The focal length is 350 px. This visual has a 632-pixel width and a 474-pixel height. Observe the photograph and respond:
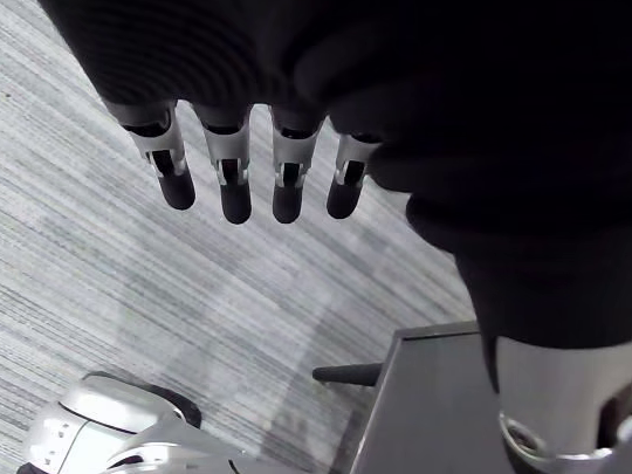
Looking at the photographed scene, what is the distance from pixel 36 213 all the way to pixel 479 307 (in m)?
0.624

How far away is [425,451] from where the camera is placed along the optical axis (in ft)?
1.093

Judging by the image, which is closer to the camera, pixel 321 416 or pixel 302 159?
pixel 302 159

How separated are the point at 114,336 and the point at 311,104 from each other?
557mm

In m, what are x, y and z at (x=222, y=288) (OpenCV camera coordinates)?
(-0.163, 0.089, 0.603)

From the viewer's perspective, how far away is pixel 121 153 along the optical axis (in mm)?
579

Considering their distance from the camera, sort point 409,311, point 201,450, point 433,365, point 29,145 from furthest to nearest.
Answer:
point 409,311
point 29,145
point 433,365
point 201,450

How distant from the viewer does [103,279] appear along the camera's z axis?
1.721ft

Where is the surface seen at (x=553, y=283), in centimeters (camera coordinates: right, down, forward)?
(3.4, 0.7, 5.2)

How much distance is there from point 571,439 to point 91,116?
0.692 m

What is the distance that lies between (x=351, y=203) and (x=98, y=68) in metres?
0.117

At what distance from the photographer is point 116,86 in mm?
79

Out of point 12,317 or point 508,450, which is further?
point 12,317

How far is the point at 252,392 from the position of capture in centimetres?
58.1

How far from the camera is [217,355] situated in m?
0.572

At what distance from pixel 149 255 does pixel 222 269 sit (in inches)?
4.75

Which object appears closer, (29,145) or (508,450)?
(508,450)

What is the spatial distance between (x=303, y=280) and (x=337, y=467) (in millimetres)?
344

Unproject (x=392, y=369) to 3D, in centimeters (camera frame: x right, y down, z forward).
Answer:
(9.8, 17.1, 44.9)

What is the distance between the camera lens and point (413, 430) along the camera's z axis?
0.361 metres

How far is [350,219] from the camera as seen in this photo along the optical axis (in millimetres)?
751

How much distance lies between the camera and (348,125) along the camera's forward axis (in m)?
0.064

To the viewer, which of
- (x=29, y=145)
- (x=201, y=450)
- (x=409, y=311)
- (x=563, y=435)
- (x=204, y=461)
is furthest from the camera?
(x=409, y=311)
